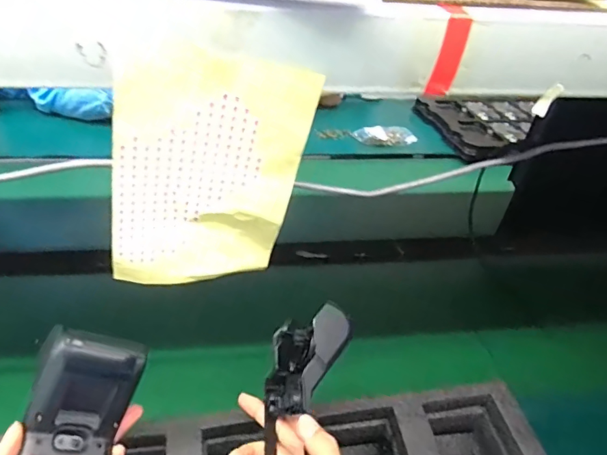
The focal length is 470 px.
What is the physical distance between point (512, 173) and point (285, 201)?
0.620 meters

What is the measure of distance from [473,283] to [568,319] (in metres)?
0.195

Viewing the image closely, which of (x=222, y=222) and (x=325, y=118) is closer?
(x=222, y=222)

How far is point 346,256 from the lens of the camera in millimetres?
817

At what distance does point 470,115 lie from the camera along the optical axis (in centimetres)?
130.7

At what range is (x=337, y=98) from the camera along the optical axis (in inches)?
51.93

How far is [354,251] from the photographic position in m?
0.815

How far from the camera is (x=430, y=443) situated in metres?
0.479

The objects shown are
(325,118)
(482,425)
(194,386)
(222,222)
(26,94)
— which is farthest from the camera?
(325,118)

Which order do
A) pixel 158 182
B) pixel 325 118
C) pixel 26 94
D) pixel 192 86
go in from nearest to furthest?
pixel 192 86
pixel 158 182
pixel 26 94
pixel 325 118

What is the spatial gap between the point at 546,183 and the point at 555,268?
0.143 m

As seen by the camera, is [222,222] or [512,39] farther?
[222,222]

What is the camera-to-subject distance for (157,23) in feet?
0.837

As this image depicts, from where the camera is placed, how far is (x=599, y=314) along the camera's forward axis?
2.216 ft

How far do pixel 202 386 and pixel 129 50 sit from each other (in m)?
0.502

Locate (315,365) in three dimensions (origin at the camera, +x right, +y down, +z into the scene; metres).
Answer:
(0.010, 0.111, 0.380)

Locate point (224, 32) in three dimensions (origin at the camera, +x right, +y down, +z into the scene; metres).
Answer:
(-0.045, -0.111, 0.263)

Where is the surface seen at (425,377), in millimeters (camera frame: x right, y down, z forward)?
(165, 202, 640)

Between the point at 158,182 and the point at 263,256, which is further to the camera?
the point at 263,256

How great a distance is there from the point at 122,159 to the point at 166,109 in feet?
0.147

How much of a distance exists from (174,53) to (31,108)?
1.110 m

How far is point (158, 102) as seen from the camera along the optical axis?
0.282m

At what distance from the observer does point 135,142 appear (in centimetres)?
29.4
